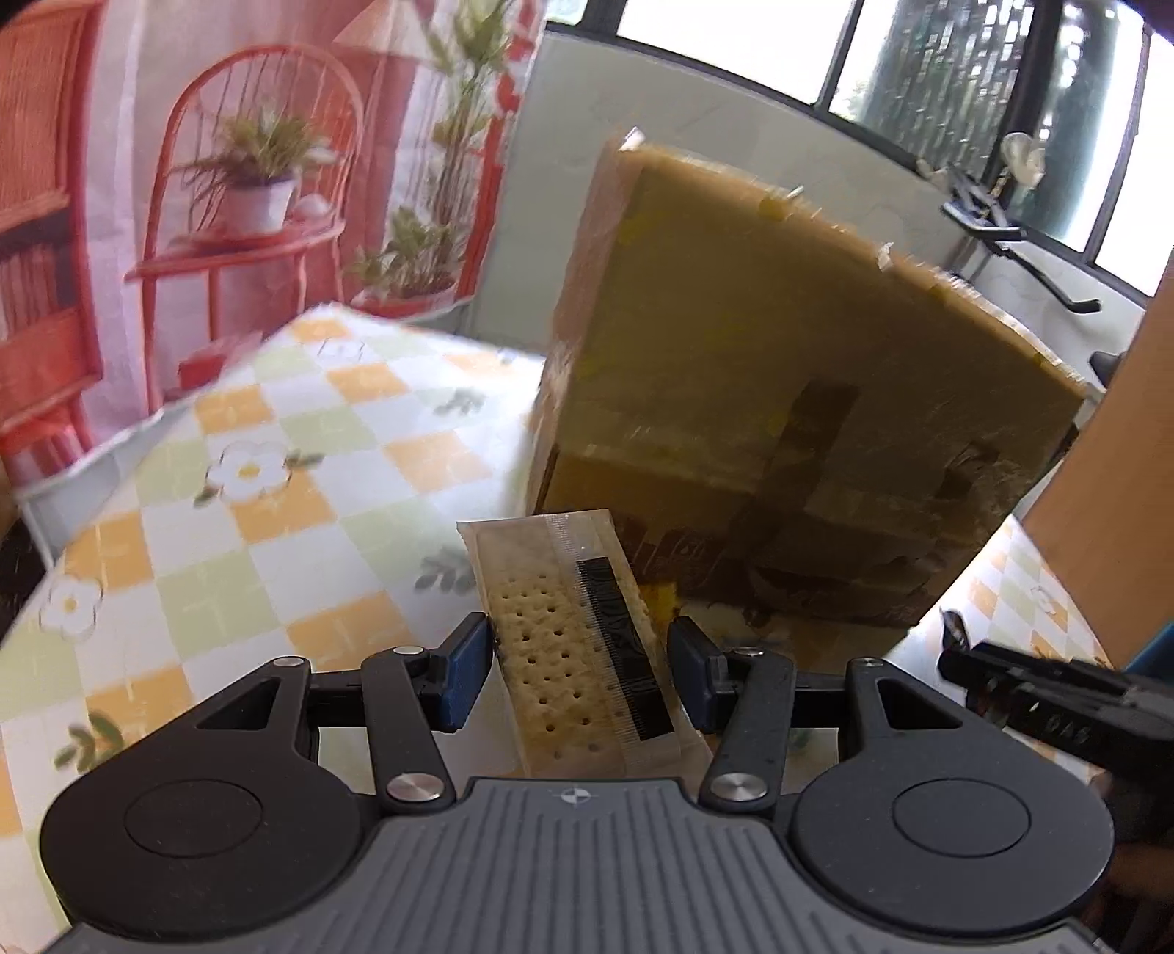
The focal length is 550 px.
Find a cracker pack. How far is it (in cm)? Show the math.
Pixel: (579, 646)
Opposite edges: (502, 675), (656, 635)
Size in the image = √((656 - 502)² + (675 - 635)²) = 159 px
True size ≈ 4.2 cm
Distance from the camera = focal length × true size / size in the image = 550 × 4.2 / 159 = 14.5 cm
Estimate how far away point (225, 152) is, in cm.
57.1
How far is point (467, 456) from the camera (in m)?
0.358
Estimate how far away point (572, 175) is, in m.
1.395
